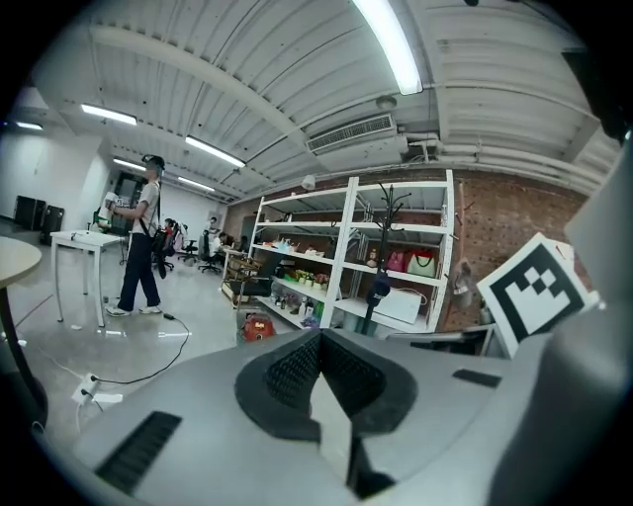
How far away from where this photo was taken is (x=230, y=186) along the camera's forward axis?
15.499 feet

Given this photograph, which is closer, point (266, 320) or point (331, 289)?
point (266, 320)

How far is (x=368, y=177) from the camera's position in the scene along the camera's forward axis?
2.239 metres

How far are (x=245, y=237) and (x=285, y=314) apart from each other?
2785mm

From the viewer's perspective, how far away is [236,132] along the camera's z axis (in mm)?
2085

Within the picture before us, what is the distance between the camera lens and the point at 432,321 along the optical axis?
0.974 meters

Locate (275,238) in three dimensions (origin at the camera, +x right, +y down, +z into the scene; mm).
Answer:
(-1035, -349, 3380)

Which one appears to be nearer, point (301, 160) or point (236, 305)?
point (236, 305)

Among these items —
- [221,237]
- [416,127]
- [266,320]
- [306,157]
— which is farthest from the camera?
[221,237]

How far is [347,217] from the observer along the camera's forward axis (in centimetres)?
159.7

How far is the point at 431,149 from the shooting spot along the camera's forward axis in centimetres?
144.4

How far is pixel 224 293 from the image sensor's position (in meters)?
2.574

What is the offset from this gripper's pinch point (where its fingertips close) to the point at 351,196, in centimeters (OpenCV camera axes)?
(34.7, -70.4, 149.8)

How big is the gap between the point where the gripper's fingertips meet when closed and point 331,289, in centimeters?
151.2

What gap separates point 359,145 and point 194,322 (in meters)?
3.039

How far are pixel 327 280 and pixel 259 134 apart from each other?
9.113 feet

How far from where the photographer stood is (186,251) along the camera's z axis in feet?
13.515

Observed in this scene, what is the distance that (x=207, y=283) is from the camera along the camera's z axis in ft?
9.301

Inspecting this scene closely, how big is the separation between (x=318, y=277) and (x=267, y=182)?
3.417 meters

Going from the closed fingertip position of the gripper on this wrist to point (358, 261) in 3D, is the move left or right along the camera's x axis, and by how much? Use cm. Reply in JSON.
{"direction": "right", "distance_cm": 39.2}

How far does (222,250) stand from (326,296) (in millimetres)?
3612

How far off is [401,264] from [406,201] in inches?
31.26

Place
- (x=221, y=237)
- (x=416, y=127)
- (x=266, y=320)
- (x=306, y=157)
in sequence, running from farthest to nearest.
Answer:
(x=221, y=237) > (x=306, y=157) > (x=416, y=127) > (x=266, y=320)

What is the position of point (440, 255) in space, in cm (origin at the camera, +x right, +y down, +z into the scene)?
(138.3, 2.1, 144.9)

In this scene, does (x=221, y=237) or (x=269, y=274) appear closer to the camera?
(x=269, y=274)

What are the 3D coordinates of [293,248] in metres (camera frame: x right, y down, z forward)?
(-0.421, -0.080, 2.323)

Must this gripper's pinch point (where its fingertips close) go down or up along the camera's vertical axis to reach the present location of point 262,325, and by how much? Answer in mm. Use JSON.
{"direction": "down", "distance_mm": 501}
